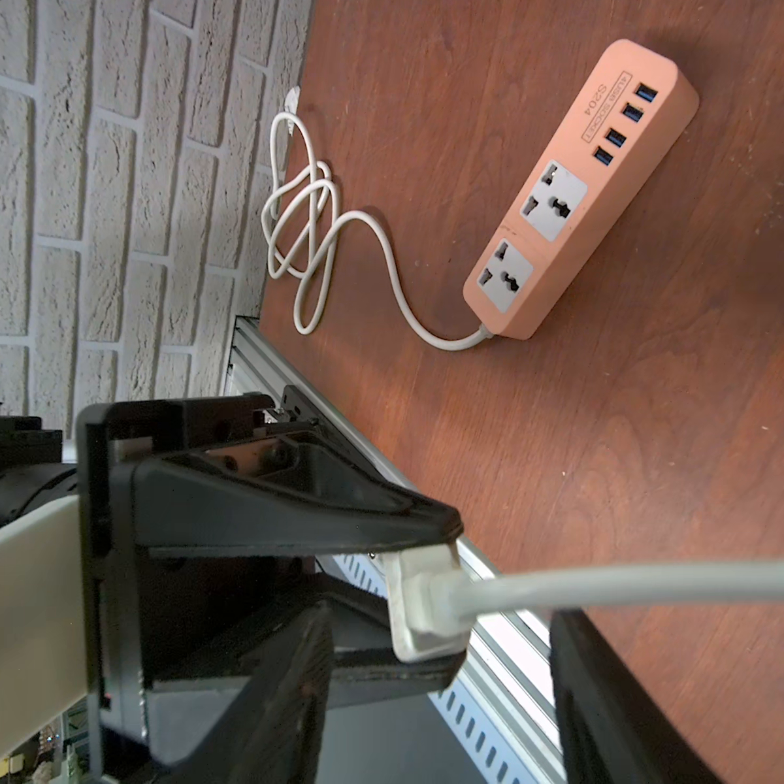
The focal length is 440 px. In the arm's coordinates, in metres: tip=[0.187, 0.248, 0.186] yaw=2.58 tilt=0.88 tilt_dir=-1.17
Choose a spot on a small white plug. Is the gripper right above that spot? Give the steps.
Small white plug: pixel (424, 611)
Where the gripper would land: (467, 628)
Offset right in the picture ≈ -0.006 m
Offset up in the picture ≈ 0.003 m
Picture right, in the arm's axes = (cos(yaw), sin(yaw)) = (cos(2.58), sin(2.58)) = (-0.846, 0.533)
Picture up, in the arm's axes = (-sin(yaw), cos(yaw)) = (-0.533, -0.846)
Move = offset right * picture right + offset up * picture up = -0.006 * (-0.846, 0.533) + 0.003 * (-0.533, -0.846) = (0.003, -0.006) m
Target = tip + move = (0.187, 0.248) + (0.003, -0.006) = (0.190, 0.242) m
Distance to move = sqrt(0.003^2 + (-0.006)^2) = 0.007 m
Lined up (within 0.02 m)? 0.007 < 0.02, so yes
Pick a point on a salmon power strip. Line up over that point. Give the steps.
Salmon power strip: pixel (577, 204)
Where the gripper would land: (467, 628)
Offset right in the picture ≈ -0.056 m (measured parallel to the ground, though from here the point appears right of the landing spot)
Offset up in the picture ≈ 0.145 m
Picture right, in the arm's axes = (cos(yaw), sin(yaw)) = (cos(2.58), sin(2.58)) = (-0.846, 0.533)
Picture up, in the arm's axes = (-sin(yaw), cos(yaw)) = (-0.533, -0.846)
Move = offset right * picture right + offset up * picture up = -0.056 * (-0.846, 0.533) + 0.145 * (-0.533, -0.846) = (-0.030, -0.153) m
Target = tip + move = (0.187, 0.248) + (-0.030, -0.153) = (0.157, 0.095) m
Distance to move = sqrt((-0.030)^2 + (-0.153)^2) = 0.156 m
Lined up before moving (within 0.02 m)? 0.156 >= 0.02, so no
